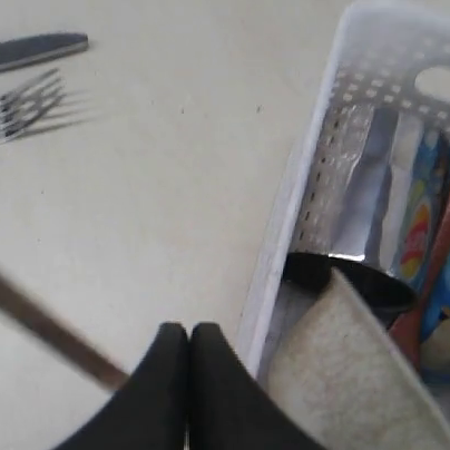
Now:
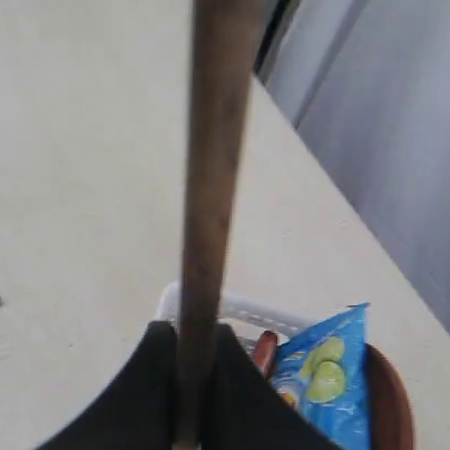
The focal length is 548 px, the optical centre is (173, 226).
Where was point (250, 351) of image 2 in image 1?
[449, 133]
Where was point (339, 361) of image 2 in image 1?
out of view
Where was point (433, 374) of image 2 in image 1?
out of view
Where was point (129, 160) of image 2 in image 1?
out of view
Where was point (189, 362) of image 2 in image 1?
on the gripper
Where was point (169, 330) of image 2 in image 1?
on the gripper
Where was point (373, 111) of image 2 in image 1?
out of view
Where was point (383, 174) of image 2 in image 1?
out of view
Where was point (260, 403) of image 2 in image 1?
on the gripper
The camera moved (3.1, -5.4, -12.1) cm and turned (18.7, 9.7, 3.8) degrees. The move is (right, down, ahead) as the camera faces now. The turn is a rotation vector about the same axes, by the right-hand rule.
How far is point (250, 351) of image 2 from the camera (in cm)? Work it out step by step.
Match in image 1: (449, 133)
Lens distortion: small
Corrected for the turn = (449, 133) rotated by (-18.7, -9.7, -3.8) degrees = (339, 300)
Shift in x = 339 - 250 = 89 px
Pixels from centre = 339 - 173 = 166 px
Depth = (focal length · move right - pixels from centre · move ahead) / shift = (548 · 3.1 - 166 · (-12.1)) / 89 = (1698.8 - (-2008.6)) / 89 = 3707.4 / 89 = 41.7 cm
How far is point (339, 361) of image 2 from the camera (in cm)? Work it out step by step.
Match in image 1: out of view, so can't triangulate
Depth by eye ≈ 33.1 cm
